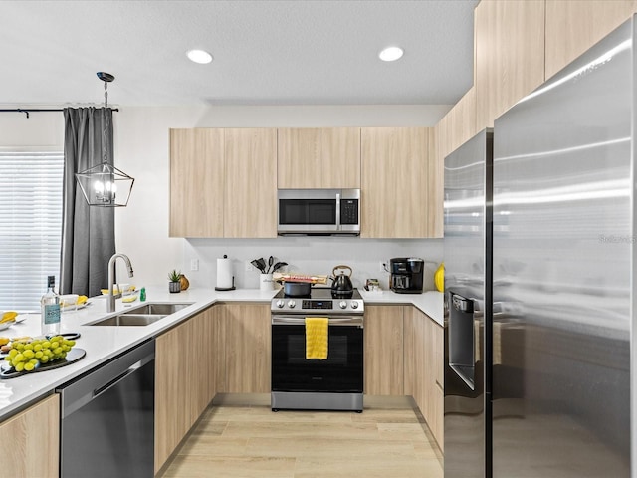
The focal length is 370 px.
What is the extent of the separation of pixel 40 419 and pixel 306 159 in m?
2.56

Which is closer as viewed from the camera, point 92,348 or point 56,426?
point 56,426

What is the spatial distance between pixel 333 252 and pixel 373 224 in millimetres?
542

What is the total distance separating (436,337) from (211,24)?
2.34 m

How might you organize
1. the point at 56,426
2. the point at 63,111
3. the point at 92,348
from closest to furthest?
the point at 56,426 < the point at 92,348 < the point at 63,111

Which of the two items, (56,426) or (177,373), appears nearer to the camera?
(56,426)

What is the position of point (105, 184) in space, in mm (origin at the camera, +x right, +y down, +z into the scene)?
(-1558, -396, 2730)

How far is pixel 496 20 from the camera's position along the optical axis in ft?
4.41

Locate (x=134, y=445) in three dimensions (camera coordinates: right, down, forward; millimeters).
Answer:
(-869, 978, 1771)

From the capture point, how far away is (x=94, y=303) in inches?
104

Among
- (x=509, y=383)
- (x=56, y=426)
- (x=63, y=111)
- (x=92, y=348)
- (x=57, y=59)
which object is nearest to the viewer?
(x=509, y=383)

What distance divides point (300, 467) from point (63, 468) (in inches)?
54.0

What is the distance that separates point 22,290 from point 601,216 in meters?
4.59

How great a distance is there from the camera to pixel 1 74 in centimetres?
298

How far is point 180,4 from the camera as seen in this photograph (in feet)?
6.75

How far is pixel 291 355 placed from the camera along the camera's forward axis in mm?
2930

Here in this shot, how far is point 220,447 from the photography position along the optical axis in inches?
96.7

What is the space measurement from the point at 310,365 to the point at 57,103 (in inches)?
133

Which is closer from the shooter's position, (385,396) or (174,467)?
(174,467)

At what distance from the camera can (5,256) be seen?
3.67 m

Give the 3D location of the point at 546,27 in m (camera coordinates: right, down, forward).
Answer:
(0.61, -0.57, 1.00)

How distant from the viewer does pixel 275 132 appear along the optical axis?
3.28m

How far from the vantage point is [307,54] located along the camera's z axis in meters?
2.61
